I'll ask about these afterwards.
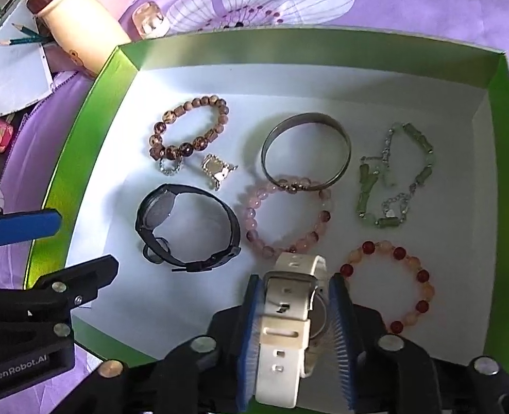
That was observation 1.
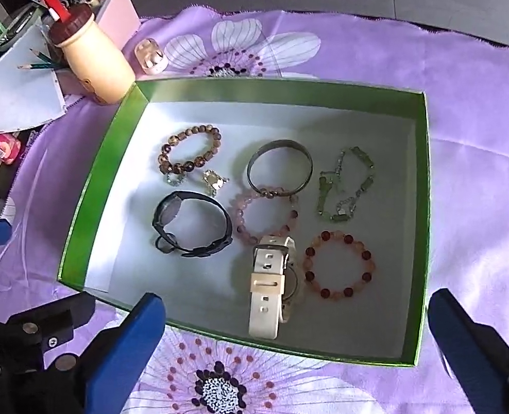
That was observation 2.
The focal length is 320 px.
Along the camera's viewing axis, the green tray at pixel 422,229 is 19 centimeters out.
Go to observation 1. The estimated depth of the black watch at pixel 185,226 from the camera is 23 centimeters.
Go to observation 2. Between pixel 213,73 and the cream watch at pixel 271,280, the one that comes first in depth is the cream watch at pixel 271,280.
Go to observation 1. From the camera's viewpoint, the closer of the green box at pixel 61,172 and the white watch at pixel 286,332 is the white watch.
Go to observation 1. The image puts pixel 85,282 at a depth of 14 centimeters.
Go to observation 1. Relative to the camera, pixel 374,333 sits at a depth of 8 centimeters.
